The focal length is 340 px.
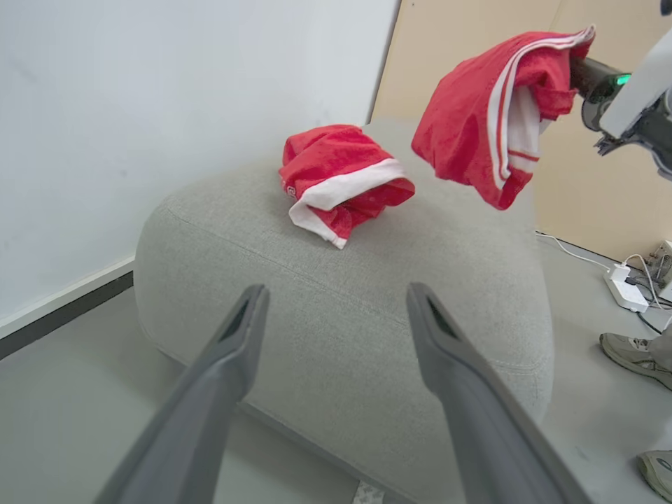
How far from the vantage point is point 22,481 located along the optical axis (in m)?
0.398

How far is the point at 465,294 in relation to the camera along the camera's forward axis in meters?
0.386

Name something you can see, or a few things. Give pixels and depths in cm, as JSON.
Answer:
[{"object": "power strip", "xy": [625, 287], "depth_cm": 124.1}, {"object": "seat", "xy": [334, 295], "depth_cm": 37.6}]

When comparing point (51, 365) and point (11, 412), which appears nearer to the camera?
point (11, 412)

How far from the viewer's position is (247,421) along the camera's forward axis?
1.786ft

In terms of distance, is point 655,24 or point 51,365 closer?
point 51,365

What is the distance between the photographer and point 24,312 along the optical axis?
21.13 inches

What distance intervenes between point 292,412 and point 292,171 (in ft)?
1.006

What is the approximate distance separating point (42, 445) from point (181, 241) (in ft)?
1.199

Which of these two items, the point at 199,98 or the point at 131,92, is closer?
the point at 131,92

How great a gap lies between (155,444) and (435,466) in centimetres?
40.6

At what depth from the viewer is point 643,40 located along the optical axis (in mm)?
1176

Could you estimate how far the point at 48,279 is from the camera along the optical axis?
56.4 cm

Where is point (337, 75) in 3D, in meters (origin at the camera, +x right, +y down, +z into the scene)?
(0.007, -0.631, 1.237)

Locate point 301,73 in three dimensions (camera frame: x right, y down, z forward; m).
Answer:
(-0.102, -0.527, 1.020)

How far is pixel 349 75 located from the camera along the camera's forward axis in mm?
1319

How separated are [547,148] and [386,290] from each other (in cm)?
142.1

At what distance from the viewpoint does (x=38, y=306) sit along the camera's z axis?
1.817 feet
